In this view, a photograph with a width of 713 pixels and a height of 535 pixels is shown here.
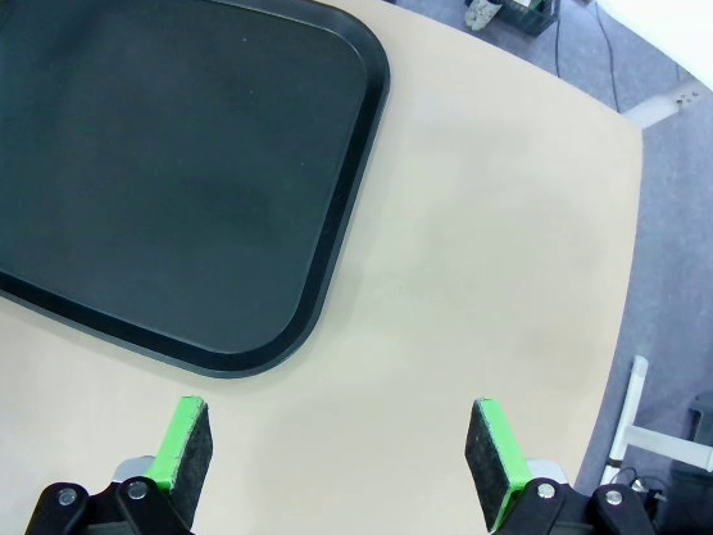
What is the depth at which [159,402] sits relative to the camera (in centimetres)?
27.1

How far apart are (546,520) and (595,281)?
293mm

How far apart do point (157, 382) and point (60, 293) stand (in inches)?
3.51

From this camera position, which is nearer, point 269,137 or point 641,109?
point 269,137

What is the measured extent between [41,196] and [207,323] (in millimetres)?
150

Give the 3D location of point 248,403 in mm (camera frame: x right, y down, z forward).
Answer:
(-69, 87, 282)

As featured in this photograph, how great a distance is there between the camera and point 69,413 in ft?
0.845

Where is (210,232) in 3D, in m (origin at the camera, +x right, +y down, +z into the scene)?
(-0.093, -0.022, 0.285)

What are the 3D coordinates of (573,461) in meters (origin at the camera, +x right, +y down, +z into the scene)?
(0.175, 0.154, 0.321)

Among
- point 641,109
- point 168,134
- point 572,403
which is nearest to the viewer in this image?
point 168,134

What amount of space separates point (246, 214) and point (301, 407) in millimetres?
129

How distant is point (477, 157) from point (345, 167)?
10.0cm

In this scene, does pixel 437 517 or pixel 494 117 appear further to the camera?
pixel 494 117

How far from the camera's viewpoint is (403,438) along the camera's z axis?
0.299 m

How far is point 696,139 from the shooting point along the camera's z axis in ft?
4.626

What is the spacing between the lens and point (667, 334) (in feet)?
4.276

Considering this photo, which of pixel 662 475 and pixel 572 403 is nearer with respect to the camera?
pixel 572 403

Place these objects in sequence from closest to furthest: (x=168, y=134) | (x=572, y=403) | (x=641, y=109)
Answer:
(x=168, y=134) < (x=572, y=403) < (x=641, y=109)

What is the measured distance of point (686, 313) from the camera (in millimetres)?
1326

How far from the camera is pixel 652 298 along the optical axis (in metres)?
1.300

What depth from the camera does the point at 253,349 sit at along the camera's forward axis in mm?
283

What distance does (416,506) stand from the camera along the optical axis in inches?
11.65

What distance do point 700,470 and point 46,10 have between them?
2087 mm
